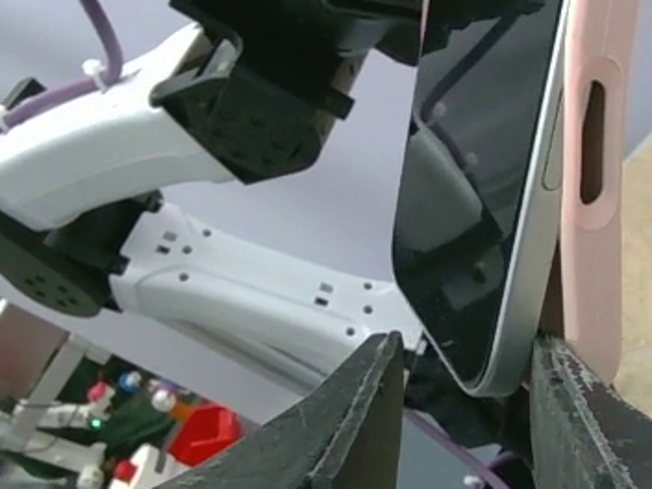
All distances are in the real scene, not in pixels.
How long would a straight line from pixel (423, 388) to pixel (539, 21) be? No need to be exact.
0.39 meters

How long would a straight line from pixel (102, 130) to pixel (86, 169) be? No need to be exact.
0.04 meters

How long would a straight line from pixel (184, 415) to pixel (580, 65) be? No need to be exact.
1.52 meters

